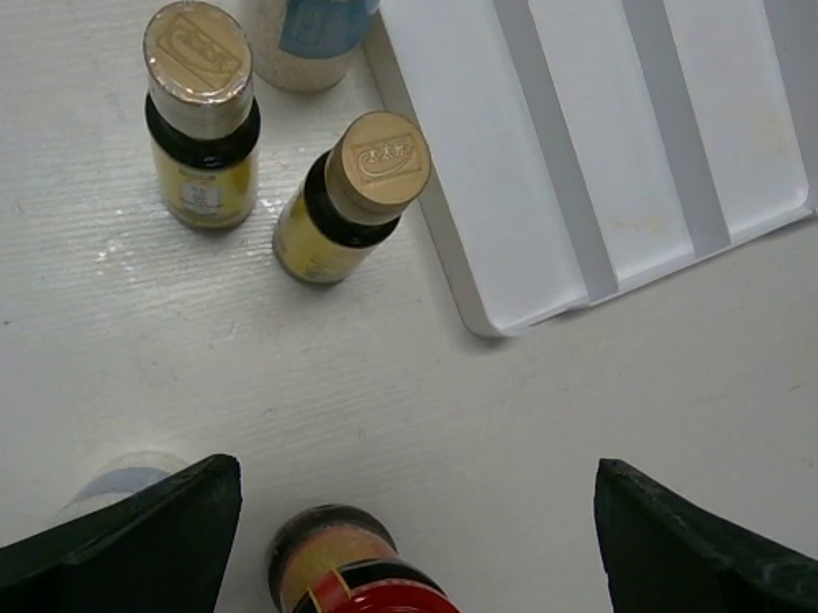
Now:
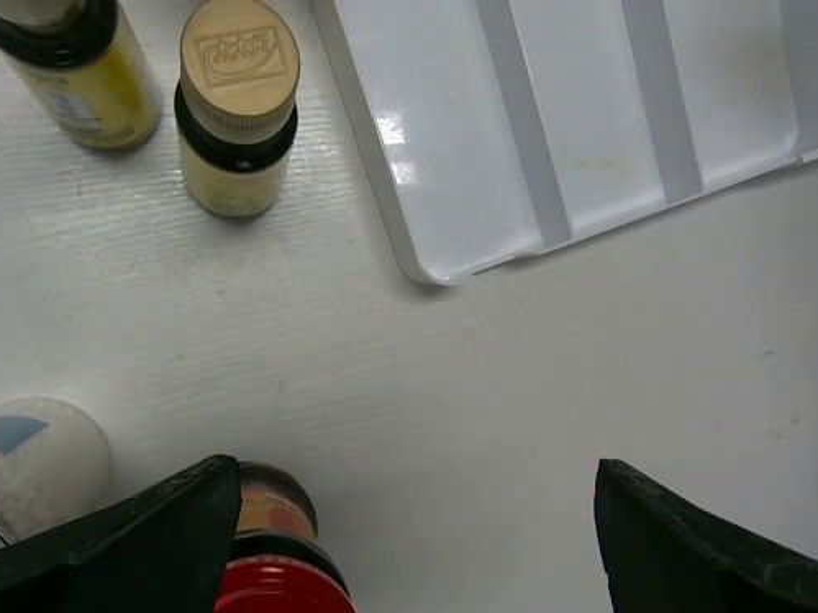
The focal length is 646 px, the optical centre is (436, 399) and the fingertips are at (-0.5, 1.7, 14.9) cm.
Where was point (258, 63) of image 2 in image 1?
[399, 163]
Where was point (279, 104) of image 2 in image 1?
[413, 194]
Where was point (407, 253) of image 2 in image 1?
[474, 309]
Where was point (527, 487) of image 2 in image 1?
[581, 521]
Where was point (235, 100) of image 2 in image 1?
[380, 192]
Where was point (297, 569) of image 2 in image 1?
[420, 591]
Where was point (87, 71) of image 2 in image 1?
[229, 171]
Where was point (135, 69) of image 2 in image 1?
[252, 166]
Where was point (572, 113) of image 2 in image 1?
[610, 180]
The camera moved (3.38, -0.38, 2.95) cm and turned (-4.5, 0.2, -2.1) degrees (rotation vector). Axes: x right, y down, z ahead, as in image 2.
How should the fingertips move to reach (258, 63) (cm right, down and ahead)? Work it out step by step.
In image 1: (399, 163)
Lens distortion: small
Without the rotation = (399, 163) rotated by (4.5, -0.2, 2.1) degrees = (405, 102)
Disparity in x = 405 - 258 = 147 px
Pixels from centre = 405 - 436 = -31 px
Depth = (focal length * move right - pixels from centre * move ahead) / disparity = (646 * 3.38 - (-31) * 2.95) / 147 = (2183.48 - (-91.45)) / 147 = 2274.93 / 147 = 15.5 cm
Right of the camera = (x - centre x) * depth / focal length = (258 - 436) * 15.5 / 646 = -4.3 cm
Down from the camera = (y - centre y) * depth / focal length = (63 - 399) * 15.5 / 646 = -8.1 cm
From the fingertips = (right, down, depth) - fingertips = (-4.3, -8.1, 15.5) - (-0.5, 1.7, 14.9) = (-3.8, -9.8, 0.6) cm
Between the fingers? no
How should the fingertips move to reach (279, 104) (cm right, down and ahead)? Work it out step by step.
In image 1: (413, 194)
Lens distortion: small
Without the rotation = (413, 194) rotated by (4.5, -0.2, 2.1) degrees = (419, 136)
Disparity in x = 419 - 279 = 140 px
Pixels from centre = 419 - 436 = -17 px
Depth = (focal length * move right - pixels from centre * move ahead) / disparity = (646 * 3.38 - (-17) * 2.95) / 140 = (2183.48 - (-50.15)) / 140 = 2233.63 / 140 = 16.0 cm
Right of the camera = (x - centre x) * depth / focal length = (279 - 436) * 16.0 / 646 = -3.9 cm
Down from the camera = (y - centre y) * depth / focal length = (104 - 399) * 16.0 / 646 = -7.3 cm
From the fingertips = (right, down, depth) - fingertips = (-3.9, -7.3, 16.0) - (-0.5, 1.7, 14.9) = (-3.4, -9.0, 1.1) cm
Between the fingers? no
